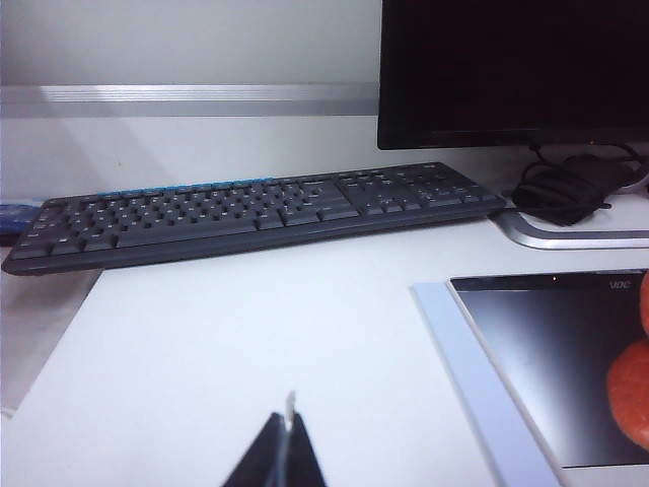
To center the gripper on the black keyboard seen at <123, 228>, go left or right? Left.
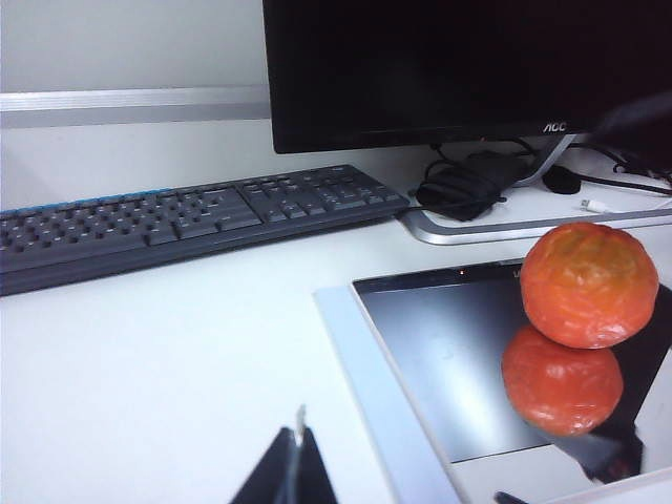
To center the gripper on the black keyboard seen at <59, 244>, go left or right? Left.
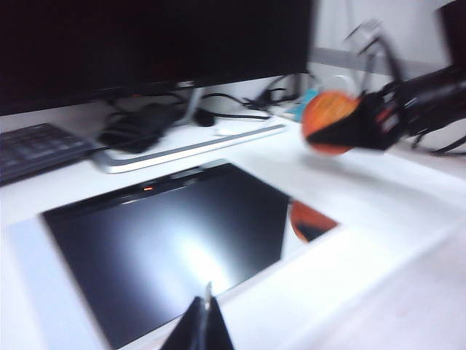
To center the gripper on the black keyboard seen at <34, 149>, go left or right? Left.
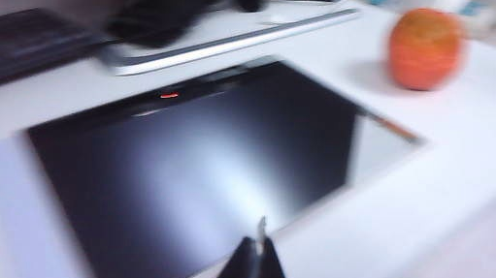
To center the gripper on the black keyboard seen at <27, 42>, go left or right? Left.
